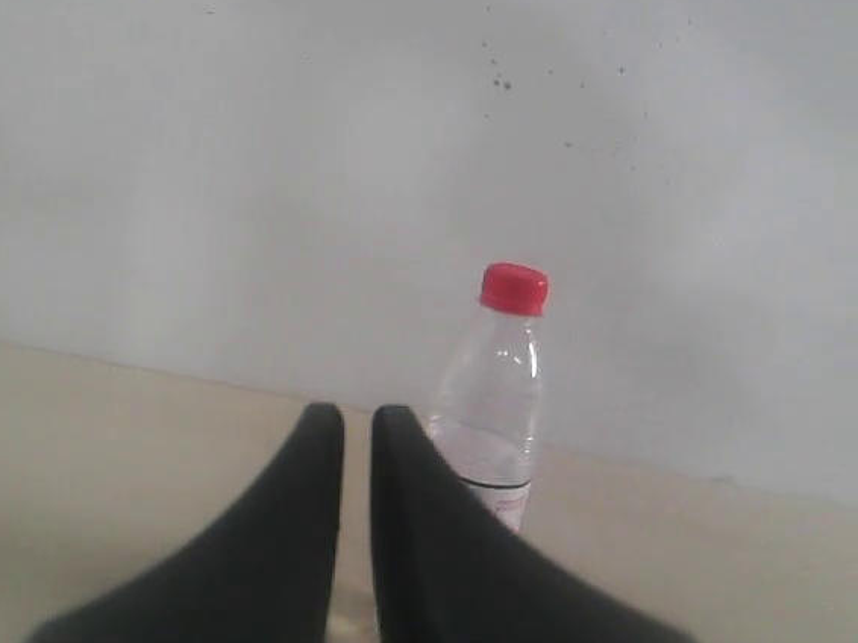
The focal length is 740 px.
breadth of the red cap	3.3 cm
